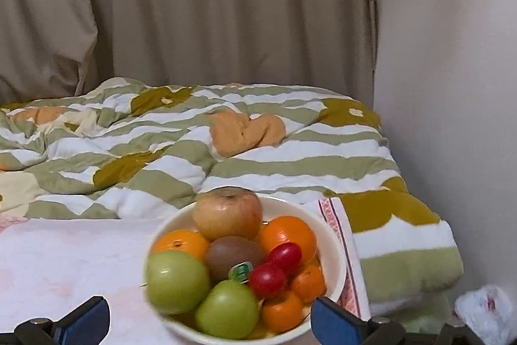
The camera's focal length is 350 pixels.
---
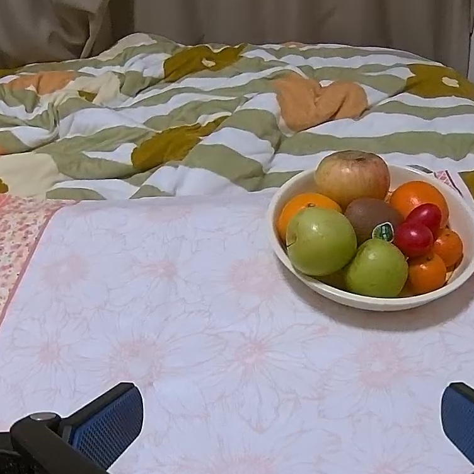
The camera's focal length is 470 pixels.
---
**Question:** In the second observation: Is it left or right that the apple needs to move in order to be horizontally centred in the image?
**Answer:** Left.

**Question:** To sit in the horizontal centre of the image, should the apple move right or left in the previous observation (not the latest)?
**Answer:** Right.

